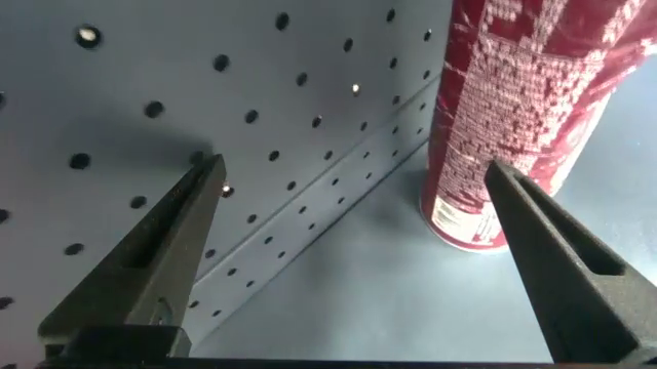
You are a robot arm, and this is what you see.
The surface at (331,287) and the surface at (530,253) are 12.3 cm apart.
When the surface at (519,216) and the surface at (356,87) are compared by camera distance, the farther is the surface at (356,87).
The distance from the camera to the surface at (219,149) comes out to 12.5 cm.
The picture puts the surface at (273,232) at a depth of 18.2 cm.
